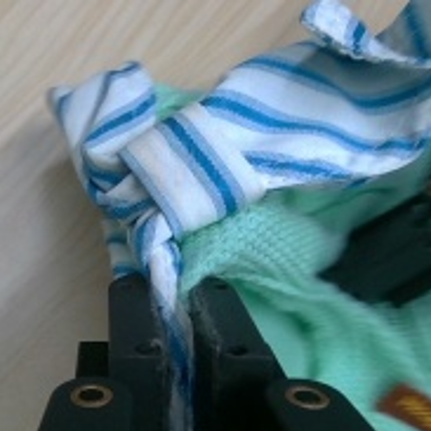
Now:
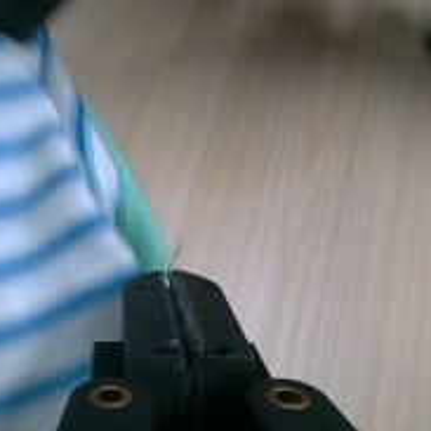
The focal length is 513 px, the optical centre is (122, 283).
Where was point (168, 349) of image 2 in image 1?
on the gripper
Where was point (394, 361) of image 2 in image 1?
out of view
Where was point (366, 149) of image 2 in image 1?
out of view
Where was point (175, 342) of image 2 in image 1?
on the gripper
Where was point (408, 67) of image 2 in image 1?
out of view
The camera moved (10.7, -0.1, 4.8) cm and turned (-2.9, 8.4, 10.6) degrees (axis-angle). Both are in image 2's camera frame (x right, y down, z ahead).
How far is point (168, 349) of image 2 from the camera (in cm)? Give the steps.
In image 1: it moves with the camera, so can't triangulate
Estimated depth ≈ 8.1 cm
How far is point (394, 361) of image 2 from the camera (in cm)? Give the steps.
In image 1: out of view, so can't triangulate
Estimated depth ≈ 16.7 cm
